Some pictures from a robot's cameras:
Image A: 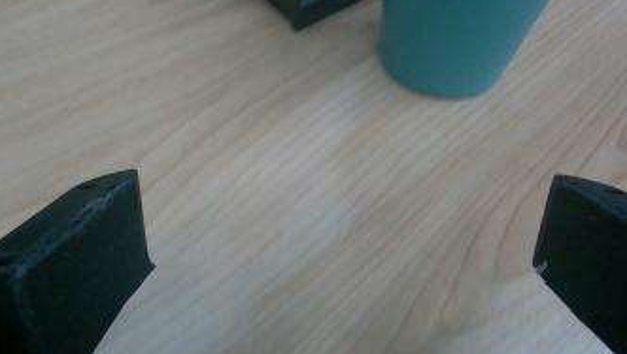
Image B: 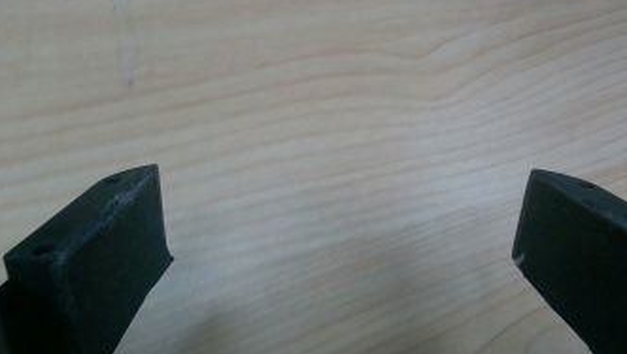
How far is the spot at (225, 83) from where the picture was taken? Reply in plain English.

Approximately 16.3 centimeters.

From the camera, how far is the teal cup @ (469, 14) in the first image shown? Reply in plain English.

It's 15.1 centimeters away.

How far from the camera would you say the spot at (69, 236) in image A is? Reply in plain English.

The spot at (69, 236) in image A sits about 6.2 centimeters away.

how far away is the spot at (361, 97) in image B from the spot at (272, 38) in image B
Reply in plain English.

It comes to 5.1 centimeters.

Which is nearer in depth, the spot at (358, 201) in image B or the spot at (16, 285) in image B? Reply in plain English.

Closer: the spot at (16, 285) in image B

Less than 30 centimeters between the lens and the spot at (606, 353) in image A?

Yep.

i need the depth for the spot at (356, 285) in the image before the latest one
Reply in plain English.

The depth is 13.4 centimeters.

